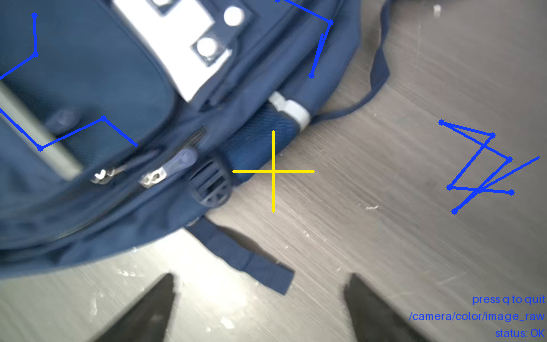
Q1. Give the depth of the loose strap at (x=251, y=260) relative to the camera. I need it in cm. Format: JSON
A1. {"answer_cm": 20.5}

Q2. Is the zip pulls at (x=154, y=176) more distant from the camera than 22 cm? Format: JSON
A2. {"answer": false}

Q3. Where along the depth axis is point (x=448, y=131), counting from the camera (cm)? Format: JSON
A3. {"answer_cm": 19.8}

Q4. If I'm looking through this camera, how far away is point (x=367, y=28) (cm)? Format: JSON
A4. {"answer_cm": 21.7}

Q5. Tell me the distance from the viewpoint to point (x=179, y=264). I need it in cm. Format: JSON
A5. {"answer_cm": 21.6}

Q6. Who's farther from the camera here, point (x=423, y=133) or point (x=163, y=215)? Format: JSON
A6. {"answer": "point (x=423, y=133)"}

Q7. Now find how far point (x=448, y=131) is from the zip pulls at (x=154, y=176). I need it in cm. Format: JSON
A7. {"answer_cm": 28.2}

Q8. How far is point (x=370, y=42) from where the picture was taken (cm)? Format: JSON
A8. {"answer_cm": 21.5}

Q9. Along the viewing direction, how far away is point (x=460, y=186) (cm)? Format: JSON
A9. {"answer_cm": 19.1}

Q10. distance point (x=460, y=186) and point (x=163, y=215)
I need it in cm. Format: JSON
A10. {"answer_cm": 28.1}

